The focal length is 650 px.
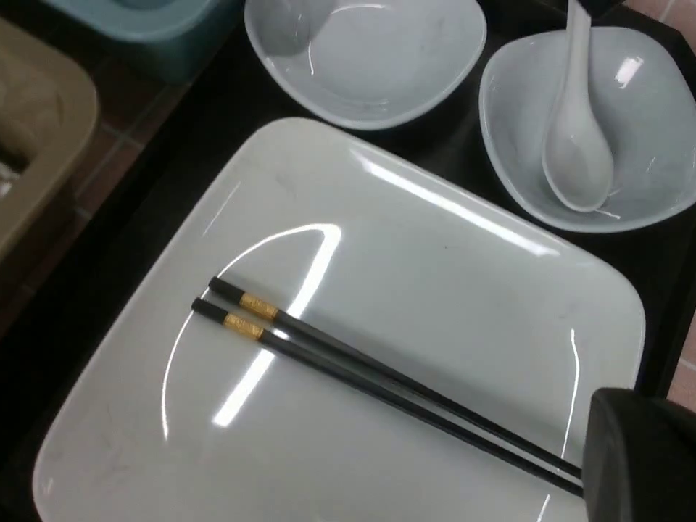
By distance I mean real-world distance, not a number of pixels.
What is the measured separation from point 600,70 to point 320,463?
281 mm

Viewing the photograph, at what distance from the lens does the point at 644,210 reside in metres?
0.35

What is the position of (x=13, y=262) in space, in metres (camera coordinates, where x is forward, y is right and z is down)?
(0.315, -0.154, 0.001)

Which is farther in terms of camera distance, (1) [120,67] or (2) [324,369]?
(1) [120,67]

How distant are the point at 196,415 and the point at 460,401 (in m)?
0.13

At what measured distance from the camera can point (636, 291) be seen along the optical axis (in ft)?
1.07

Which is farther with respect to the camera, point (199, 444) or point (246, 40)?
point (246, 40)

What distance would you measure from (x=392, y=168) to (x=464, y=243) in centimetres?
5.7

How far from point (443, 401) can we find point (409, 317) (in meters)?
0.05

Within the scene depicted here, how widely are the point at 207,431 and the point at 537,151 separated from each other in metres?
0.24

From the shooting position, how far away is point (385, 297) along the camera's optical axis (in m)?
0.34

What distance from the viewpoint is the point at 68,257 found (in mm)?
345

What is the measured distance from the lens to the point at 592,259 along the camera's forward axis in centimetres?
33.7

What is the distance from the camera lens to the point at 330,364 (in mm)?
325

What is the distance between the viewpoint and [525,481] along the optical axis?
0.31 m

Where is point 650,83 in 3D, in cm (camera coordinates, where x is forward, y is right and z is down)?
(38.2, 18.0, -10.6)

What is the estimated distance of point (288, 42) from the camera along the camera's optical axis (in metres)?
0.40

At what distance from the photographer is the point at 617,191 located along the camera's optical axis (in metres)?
0.37

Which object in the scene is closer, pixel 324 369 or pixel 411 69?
pixel 324 369

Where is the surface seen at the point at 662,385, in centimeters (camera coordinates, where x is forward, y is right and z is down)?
(33.0, 16.3, 6.5)

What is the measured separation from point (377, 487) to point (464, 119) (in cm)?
21.3
